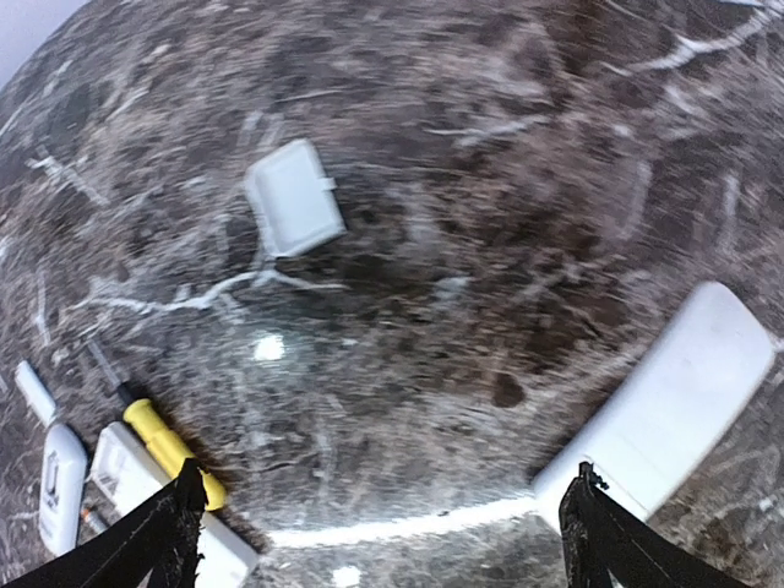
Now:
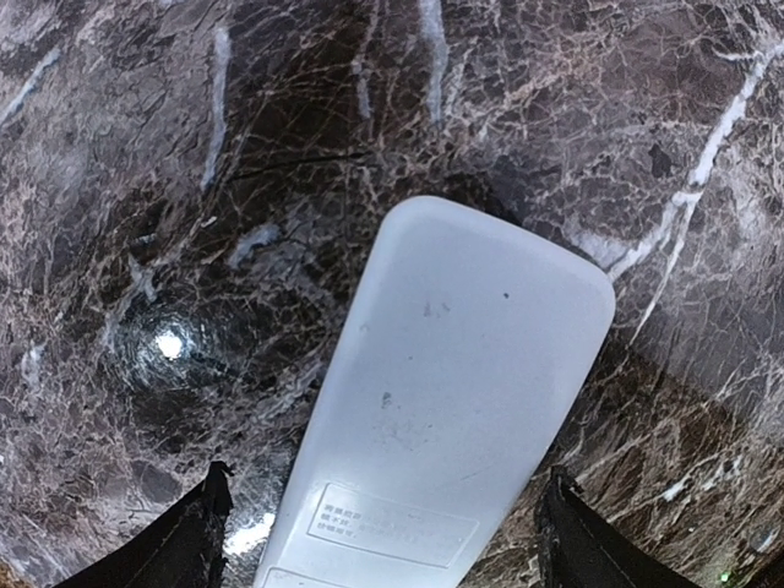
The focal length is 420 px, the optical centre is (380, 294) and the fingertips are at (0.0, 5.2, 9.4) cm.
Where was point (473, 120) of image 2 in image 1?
[737, 261]
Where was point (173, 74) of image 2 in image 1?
[619, 175]
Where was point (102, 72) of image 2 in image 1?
[579, 151]
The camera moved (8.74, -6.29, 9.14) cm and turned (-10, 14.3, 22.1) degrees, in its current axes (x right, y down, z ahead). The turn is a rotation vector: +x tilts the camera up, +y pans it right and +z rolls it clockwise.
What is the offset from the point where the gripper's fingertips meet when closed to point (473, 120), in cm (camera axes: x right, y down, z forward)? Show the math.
In image 1: (737, 261)
Lens distortion: too large to triangulate
Depth: about 8.9 cm
Right of the camera: about 2.1 cm
Down from the camera: about -4.0 cm
Offset = (right, down, depth) - fingertips = (2.1, -4.0, 8.9) - (0.0, 5.2, 9.4) = (2.1, -9.2, -0.5) cm
If I closed now, would that point be between the fingertips? no
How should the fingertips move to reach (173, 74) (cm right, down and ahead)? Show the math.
In image 1: (619, 175)
Lens distortion: too large to triangulate
Depth: about 8.6 cm
Right of the camera: about -5.1 cm
Down from the camera: about -5.5 cm
Offset = (right, down, depth) - fingertips = (-5.1, -5.5, 8.6) - (0.0, 5.2, 9.4) = (-5.1, -10.7, -0.8) cm
If I closed now, would that point be between the fingertips? no
